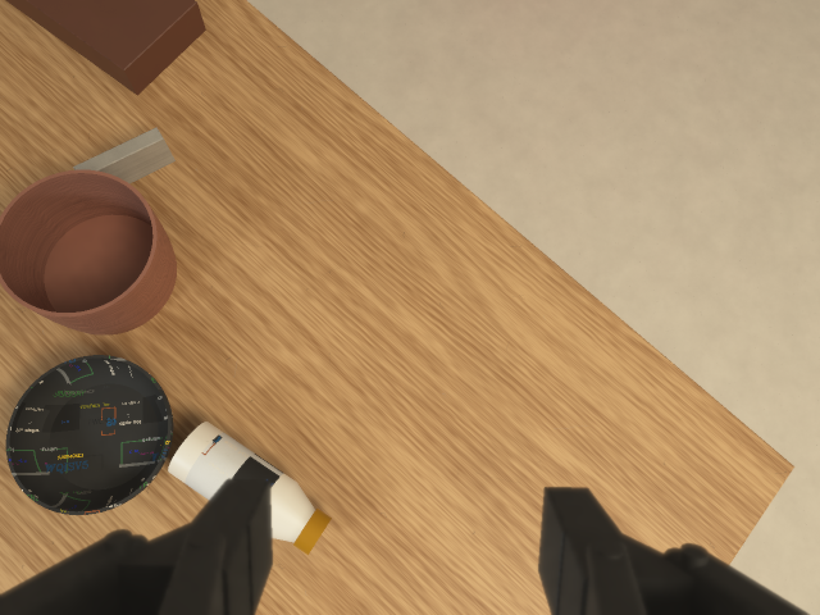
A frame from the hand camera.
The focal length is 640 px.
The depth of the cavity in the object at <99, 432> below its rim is 28 millimetres.
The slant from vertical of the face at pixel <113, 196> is 2 deg.
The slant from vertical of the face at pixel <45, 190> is 1 deg.
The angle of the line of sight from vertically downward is 17 deg.
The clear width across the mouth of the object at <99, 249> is 106 millimetres.
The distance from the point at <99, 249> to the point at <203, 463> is 206 millimetres.
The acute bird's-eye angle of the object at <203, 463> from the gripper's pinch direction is 31 deg.
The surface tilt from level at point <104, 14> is 0 deg.
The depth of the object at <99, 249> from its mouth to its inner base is 67 millimetres.
